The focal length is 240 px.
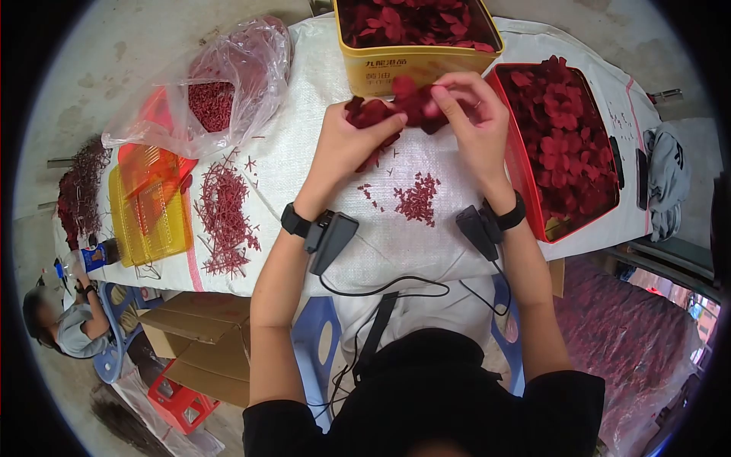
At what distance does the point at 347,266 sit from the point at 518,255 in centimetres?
23.5

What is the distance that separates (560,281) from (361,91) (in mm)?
767

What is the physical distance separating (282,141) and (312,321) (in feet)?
1.080

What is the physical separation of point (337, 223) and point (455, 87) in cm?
18.3

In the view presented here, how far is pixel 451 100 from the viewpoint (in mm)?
186

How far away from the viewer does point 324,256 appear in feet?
0.792

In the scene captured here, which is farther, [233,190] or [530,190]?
[233,190]

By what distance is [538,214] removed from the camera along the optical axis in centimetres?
25.2

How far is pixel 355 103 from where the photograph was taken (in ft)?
0.695

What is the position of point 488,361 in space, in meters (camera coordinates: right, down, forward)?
(0.625, 0.698, 1.007)

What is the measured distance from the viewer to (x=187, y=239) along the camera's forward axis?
1.038 ft

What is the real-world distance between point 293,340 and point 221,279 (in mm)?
166

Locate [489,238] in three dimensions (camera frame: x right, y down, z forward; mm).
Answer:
(137, 8, 251)

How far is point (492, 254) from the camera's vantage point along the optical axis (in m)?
0.262

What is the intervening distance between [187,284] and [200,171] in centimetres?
20.8

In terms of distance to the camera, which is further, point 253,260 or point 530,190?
point 253,260

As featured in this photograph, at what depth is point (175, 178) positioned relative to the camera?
29.3 centimetres

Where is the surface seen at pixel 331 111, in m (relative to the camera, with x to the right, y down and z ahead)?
(-0.044, -0.129, 0.225)

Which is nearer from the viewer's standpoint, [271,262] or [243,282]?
[271,262]

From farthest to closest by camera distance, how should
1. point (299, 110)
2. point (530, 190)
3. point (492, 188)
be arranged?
1. point (299, 110)
2. point (530, 190)
3. point (492, 188)

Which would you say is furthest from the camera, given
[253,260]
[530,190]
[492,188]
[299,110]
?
[253,260]

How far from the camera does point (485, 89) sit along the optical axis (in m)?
0.170

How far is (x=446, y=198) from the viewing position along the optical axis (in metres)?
0.308
